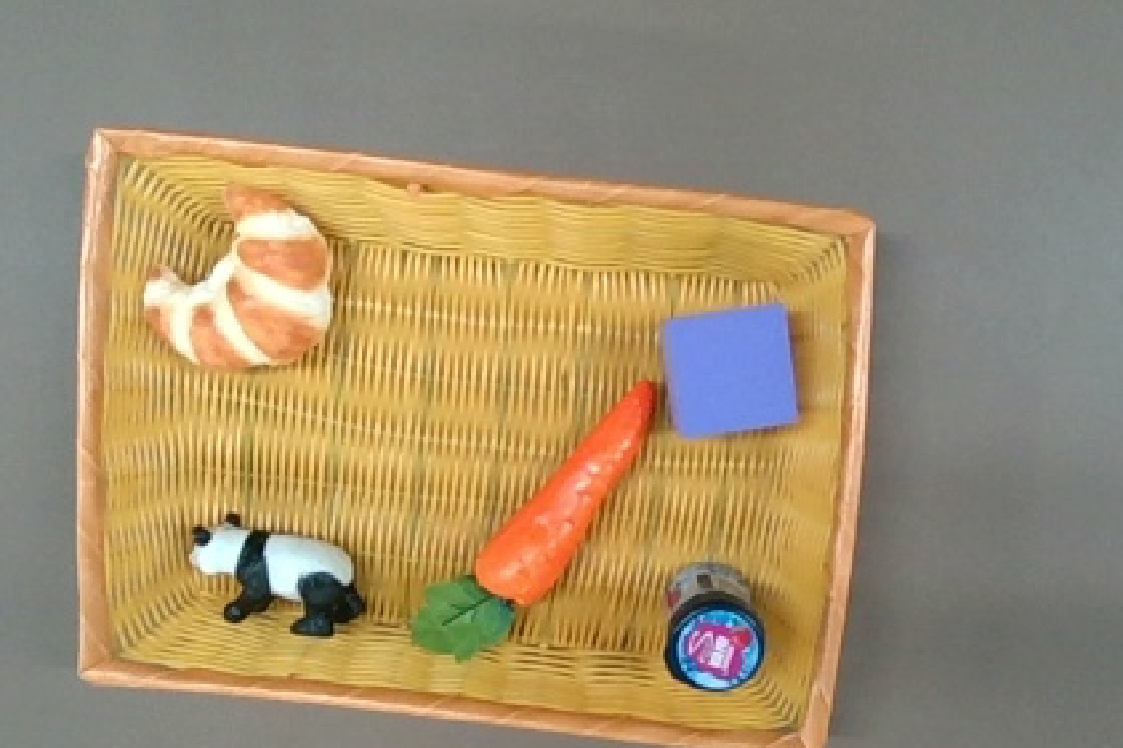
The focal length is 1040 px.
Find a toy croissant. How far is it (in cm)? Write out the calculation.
Location: (259, 310)
Edge pixels: (188, 357), (313, 222)
Apparent size = sqrt((313 - 188)^2 + (357 - 222)^2) = 184 px
True size ≈ 9.6 cm
Depth = focal length * true size / apparent size = 1040 * 9.6 / 184 = 54.3 cm
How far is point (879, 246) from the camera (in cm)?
57.4
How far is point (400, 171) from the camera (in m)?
0.507
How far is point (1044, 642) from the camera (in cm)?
59.7
